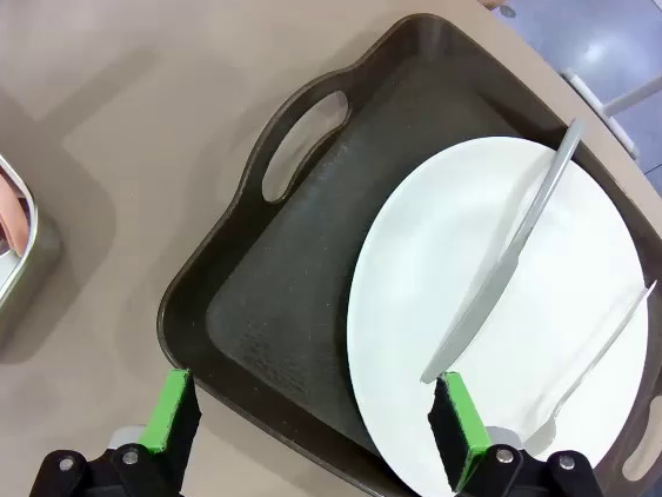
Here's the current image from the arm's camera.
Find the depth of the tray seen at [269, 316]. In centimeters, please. 24.0 cm.
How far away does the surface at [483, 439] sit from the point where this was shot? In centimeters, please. 9.7 cm.
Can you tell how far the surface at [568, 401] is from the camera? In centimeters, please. 25.6 cm.
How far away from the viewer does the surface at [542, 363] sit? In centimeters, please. 25.8 cm.
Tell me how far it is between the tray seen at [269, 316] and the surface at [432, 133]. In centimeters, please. 16.3 cm.
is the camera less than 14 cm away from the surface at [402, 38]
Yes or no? No.
